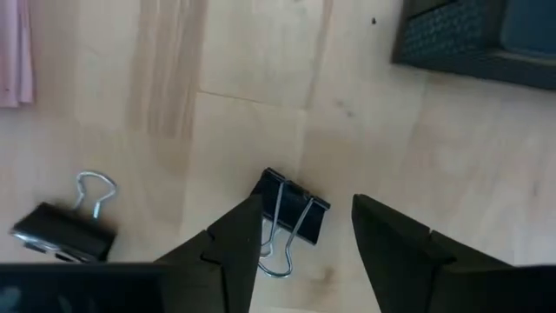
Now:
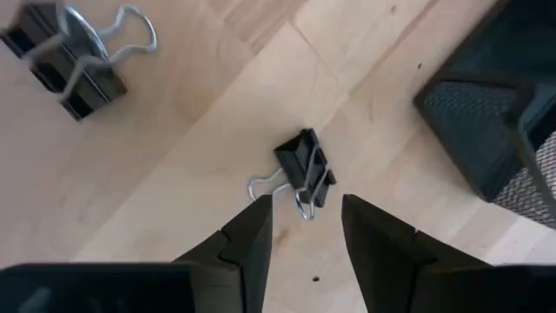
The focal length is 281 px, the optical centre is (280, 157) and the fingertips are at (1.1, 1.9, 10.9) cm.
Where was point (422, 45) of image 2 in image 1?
[359, 1]
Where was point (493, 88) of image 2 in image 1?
out of view
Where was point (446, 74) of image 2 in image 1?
[410, 10]
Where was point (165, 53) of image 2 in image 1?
[124, 187]
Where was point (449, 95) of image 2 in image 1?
[423, 31]
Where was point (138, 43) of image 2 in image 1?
[102, 195]
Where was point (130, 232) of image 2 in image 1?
out of view
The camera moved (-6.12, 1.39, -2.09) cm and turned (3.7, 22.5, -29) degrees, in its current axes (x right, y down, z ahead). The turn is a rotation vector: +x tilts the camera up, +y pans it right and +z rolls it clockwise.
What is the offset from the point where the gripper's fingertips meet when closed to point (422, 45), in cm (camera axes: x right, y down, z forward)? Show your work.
Same point in image 1: (359, 1)
Lens distortion: small
Without the rotation = (359, 1) rotated by (-3.7, -22.5, 29) degrees = (305, 59)
Disparity in x = 305 - 422 = -117 px
Pixels from centre = 305 - 280 = 25 px
Depth = (focal length * move right - pixels from centre * move ahead) / disparity = (281 * (-6.12) - 25 * (-2.09)) / (-117) = (-1719.72 - (-52.25)) / (-117) = -1667.47 / (-117) = 14.3 cm
Right of the camera = (x - centre x) * depth / focal length = (422 - 280) * 14.3 / 281 = 7.2 cm
Down from the camera = (y - centre y) * depth / focal length = (45 - 157) * 14.3 / 281 = -5.7 cm
From the fingertips = (right, down, depth) - fingertips = (7.2, -5.7, 14.3) - (1.1, 1.9, 10.9) = (6.1, -7.6, 3.4) cm
Is that point where the fingertips would close? no
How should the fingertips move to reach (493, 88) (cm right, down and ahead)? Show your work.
Same point in image 1: out of view, so can't triangulate
Depth ≈ 12.2 cm
Right of the camera ≈ 9.4 cm
Down from the camera ≈ -3.0 cm
From the fingertips = (right, down, depth) - fingertips = (9.4, -3.0, 12.2) - (1.1, 1.9, 10.9) = (8.3, -4.9, 1.3) cm
Is that point where the fingertips would close? no
